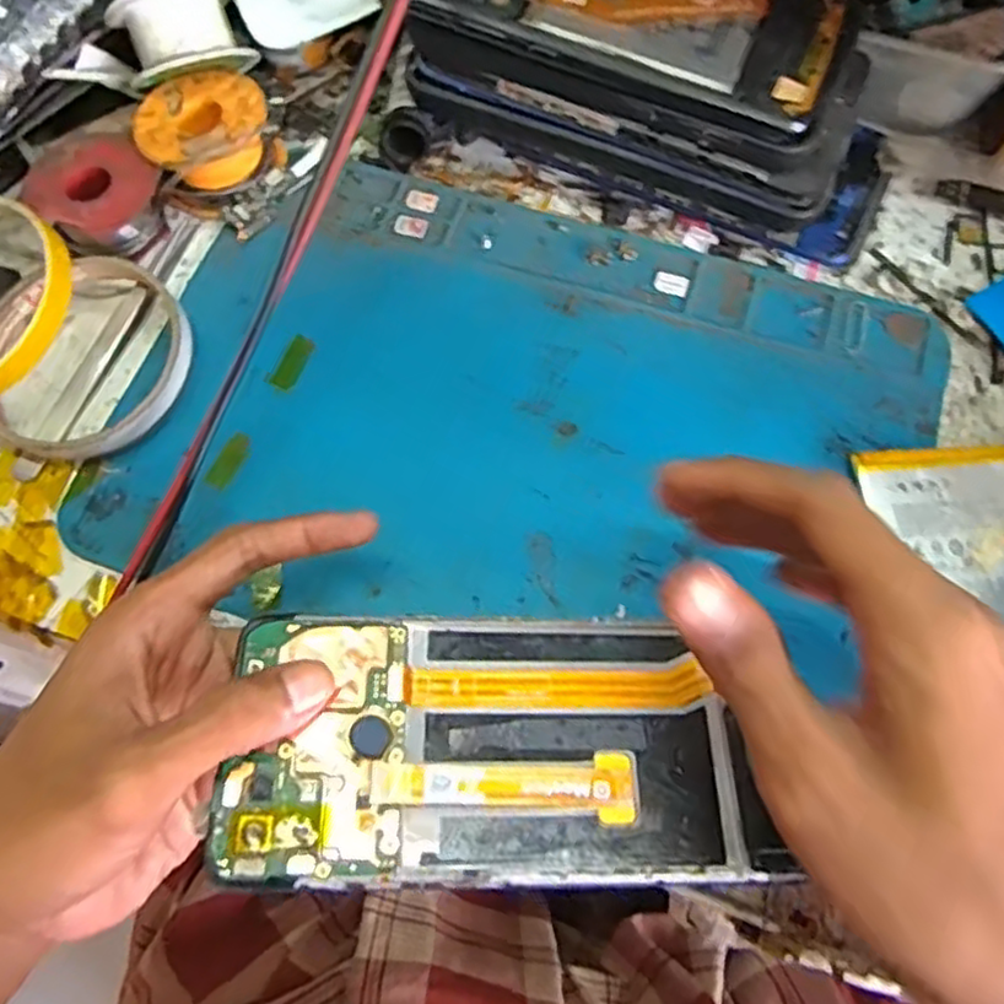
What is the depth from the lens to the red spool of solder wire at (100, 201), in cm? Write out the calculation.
Edge pixels: (19, 194), (155, 194)
True size across the line of sight ≈ 5.7 cm
Size in pixels = 155 − 19 = 136 px
Focal length ≈ 800 px
Distance from the camera = focal length × true size ÷ size in pixels = 800 × 5.7 ÷ 136 = 33.5 cm
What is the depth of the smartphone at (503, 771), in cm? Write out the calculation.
Edge pixels: (205, 858), (796, 862)
True size across the line of sight ≈ 16.2 cm
Size in pixels = √((796 − 205)² + (862 − 858)²) = 591 px
Distance from the camera = focal length × true size ÷ size in pixels = 800 × 16.2 ÷ 591 = 21.9 cm
